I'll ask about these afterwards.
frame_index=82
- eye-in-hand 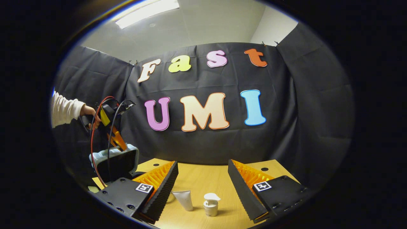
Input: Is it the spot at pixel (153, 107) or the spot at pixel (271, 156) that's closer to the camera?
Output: The spot at pixel (271, 156).
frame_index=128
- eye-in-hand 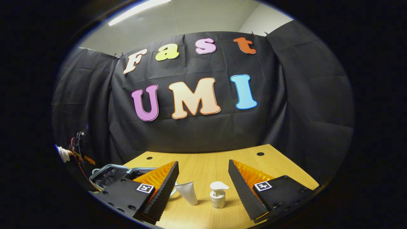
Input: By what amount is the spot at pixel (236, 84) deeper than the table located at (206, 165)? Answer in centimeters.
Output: Roughly 11.9 cm.
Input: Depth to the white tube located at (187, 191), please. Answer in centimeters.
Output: Roughly 22.8 cm.
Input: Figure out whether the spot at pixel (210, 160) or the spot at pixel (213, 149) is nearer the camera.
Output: The spot at pixel (210, 160).
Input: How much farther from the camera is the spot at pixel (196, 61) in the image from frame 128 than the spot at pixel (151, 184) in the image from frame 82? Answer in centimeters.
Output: 66.3 cm.
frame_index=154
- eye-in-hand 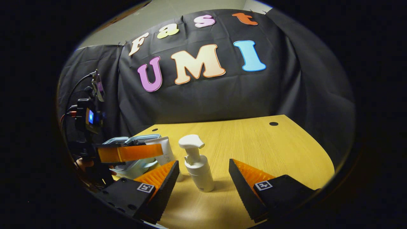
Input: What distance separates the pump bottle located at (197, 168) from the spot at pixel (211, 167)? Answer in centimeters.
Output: Roughly 17.2 cm.
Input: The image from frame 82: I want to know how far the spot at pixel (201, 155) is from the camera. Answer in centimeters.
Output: Roughly 76.3 cm.
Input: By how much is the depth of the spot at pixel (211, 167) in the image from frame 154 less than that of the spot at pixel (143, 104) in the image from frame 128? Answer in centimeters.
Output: 43.6 cm.
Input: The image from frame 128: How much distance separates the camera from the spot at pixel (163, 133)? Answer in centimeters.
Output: Roughly 75.4 cm.
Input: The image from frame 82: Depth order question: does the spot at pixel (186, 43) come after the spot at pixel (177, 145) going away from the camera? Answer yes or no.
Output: Yes.
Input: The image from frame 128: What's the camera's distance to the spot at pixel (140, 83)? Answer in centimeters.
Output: Roughly 73.6 cm.
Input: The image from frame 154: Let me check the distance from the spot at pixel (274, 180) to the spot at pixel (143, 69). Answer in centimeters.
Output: Roughly 105.0 cm.
